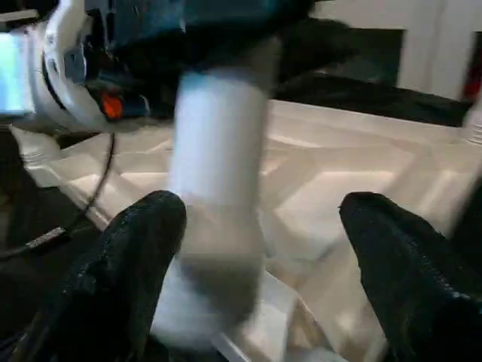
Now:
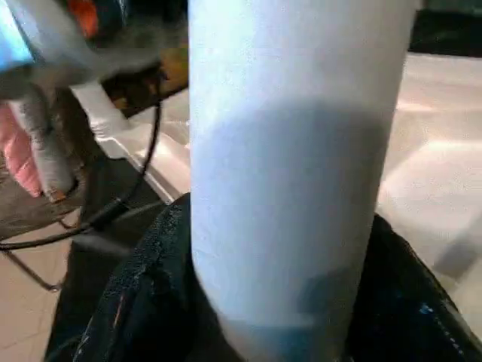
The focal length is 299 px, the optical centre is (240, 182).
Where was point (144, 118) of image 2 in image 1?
[81, 147]
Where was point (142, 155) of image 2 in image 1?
[77, 184]
